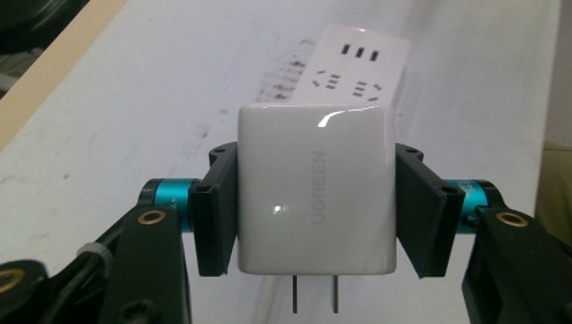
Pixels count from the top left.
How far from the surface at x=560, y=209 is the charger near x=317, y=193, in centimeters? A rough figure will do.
Roughly 41 cm
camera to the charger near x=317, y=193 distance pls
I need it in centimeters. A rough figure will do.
Roughly 9 cm
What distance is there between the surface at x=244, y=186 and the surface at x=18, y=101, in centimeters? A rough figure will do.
Roughly 40 cm
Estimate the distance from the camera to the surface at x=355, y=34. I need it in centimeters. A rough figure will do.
Roughly 29 cm
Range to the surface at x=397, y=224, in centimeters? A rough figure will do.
Roughly 9 cm
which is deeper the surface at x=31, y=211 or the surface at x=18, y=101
The surface at x=18, y=101
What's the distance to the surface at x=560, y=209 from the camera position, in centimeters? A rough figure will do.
Roughly 34 cm
